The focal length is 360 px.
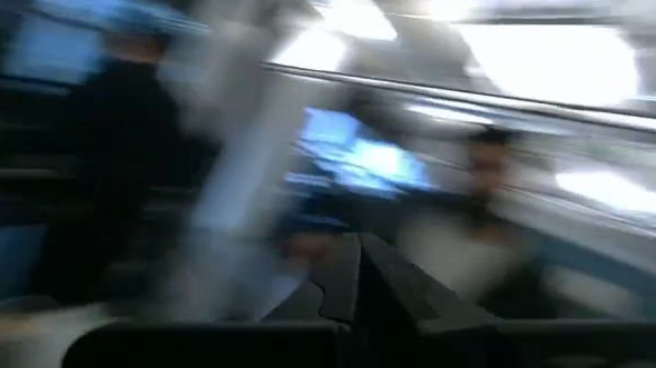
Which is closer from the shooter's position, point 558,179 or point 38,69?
point 38,69

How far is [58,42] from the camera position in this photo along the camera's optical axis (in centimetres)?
241.8

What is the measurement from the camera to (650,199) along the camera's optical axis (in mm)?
2641

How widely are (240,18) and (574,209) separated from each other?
3006 millimetres

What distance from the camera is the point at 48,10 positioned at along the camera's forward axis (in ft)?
7.92

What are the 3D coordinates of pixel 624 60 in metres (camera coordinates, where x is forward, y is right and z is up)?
(2.391, 1.987, 0.830)

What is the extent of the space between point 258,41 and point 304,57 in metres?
0.39

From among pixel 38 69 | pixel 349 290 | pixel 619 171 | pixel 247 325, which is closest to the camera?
pixel 247 325

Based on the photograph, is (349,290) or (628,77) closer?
(349,290)

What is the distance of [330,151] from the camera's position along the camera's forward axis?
2.89 metres

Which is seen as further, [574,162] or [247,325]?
[574,162]

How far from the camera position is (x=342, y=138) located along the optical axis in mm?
2923

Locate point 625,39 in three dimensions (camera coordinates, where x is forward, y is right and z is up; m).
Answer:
(2.366, 1.974, 0.962)

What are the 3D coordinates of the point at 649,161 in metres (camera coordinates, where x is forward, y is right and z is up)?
(2.621, 2.364, 0.164)

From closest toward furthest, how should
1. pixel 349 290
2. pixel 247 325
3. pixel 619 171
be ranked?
pixel 247 325, pixel 349 290, pixel 619 171

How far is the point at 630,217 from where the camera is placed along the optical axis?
264.9cm

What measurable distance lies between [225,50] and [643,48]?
289.7 cm

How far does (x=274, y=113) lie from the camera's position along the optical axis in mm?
2879

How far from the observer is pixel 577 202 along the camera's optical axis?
8.914 ft

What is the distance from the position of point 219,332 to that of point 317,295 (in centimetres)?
3.4

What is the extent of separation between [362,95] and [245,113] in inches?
37.83

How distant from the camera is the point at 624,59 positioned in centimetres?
238.9

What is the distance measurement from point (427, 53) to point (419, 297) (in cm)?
307.9
